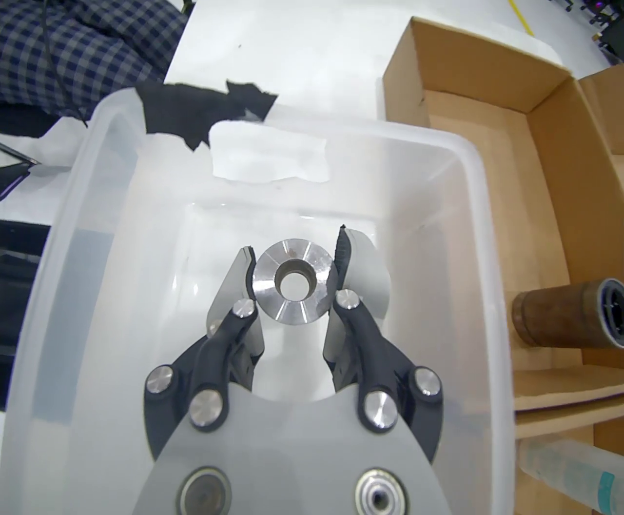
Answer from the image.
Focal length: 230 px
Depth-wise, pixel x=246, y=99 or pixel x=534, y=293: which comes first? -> Pixel x=246, y=99
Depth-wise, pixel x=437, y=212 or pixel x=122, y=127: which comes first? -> Pixel x=122, y=127
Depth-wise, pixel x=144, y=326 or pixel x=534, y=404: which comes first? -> Pixel x=534, y=404
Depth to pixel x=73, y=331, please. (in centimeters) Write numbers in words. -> Nine centimetres
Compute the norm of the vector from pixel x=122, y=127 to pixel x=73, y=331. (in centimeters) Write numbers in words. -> Ten centimetres
